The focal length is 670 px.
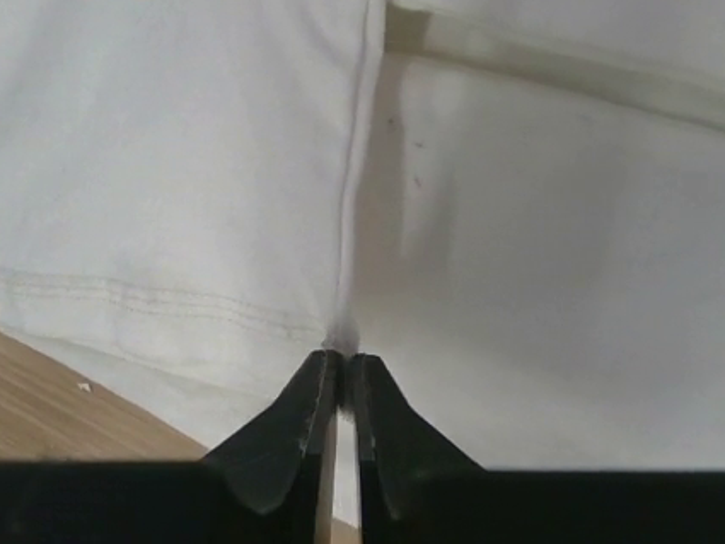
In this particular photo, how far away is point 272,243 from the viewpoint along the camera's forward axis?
0.507 ft

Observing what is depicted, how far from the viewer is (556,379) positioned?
15.5 cm

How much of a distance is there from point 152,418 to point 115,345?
55 mm

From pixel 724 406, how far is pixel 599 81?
0.240 ft

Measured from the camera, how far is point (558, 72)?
130mm

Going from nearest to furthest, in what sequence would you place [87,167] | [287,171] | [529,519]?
1. [529,519]
2. [287,171]
3. [87,167]

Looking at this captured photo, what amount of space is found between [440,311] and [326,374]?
4.4cm

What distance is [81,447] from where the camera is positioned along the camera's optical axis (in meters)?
0.258

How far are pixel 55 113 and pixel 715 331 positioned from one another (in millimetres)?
162

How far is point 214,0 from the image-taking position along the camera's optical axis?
0.474 ft

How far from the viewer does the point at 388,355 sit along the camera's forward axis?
0.562 feet

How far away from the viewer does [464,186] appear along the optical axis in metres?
0.146

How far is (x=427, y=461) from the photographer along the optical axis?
0.085 meters

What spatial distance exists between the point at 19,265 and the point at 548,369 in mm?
146

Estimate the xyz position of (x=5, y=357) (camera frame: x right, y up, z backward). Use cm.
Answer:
(-14.0, -3.4, -25.8)

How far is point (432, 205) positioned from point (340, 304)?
3.1 cm

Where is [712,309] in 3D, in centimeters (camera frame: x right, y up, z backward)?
(7.1, -0.8, -13.5)

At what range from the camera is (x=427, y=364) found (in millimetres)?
169

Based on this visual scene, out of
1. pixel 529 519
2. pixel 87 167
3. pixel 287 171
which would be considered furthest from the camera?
pixel 87 167

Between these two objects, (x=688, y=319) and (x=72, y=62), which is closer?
(x=688, y=319)

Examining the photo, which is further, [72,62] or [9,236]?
[9,236]

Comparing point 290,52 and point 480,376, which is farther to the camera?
point 480,376

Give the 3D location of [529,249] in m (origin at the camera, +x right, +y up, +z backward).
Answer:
(0.036, 0.005, -0.146)
